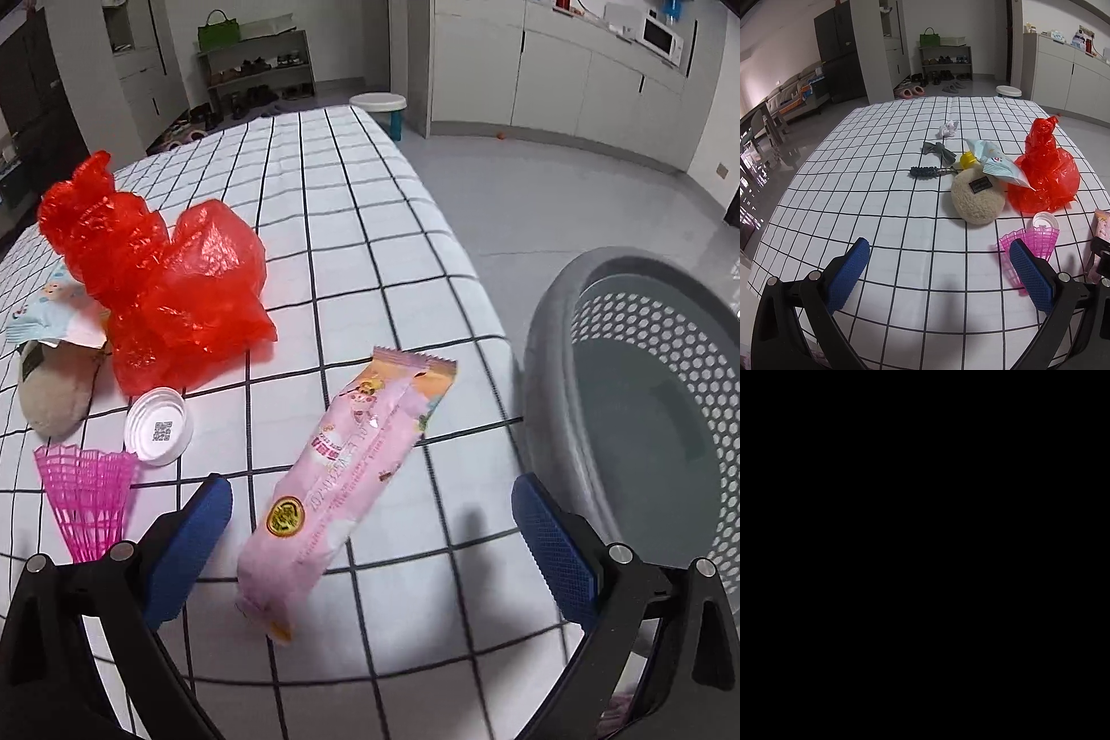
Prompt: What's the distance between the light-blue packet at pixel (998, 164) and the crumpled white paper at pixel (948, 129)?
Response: Straight line: 18.9 cm.

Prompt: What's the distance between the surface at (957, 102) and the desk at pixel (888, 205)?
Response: Straight line: 40.0 cm.

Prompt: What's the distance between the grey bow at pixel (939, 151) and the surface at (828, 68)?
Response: Straight line: 293.6 cm.

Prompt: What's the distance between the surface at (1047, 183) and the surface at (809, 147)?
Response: Straight line: 204.3 cm.

